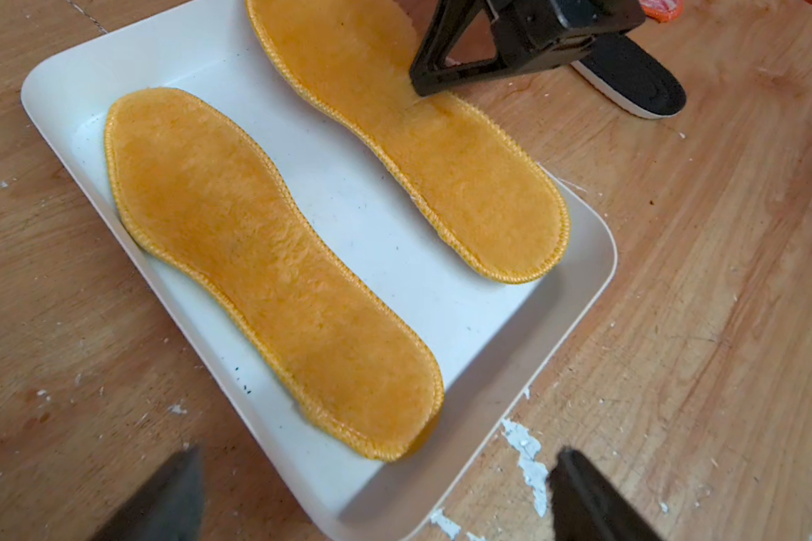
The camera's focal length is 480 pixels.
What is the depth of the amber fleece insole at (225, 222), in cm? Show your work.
Physical size: about 23.3 cm
Edge pixels: (112, 106), (425, 428)
Apparent size = sqrt((425 - 112)^2 + (428 - 106)^2) = 449 px
Depth = focal length * physical size / apparent size = 480 * 23.3 / 449 = 24.9 cm
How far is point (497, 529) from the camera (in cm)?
20.2
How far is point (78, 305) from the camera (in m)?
0.23
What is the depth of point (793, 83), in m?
0.41
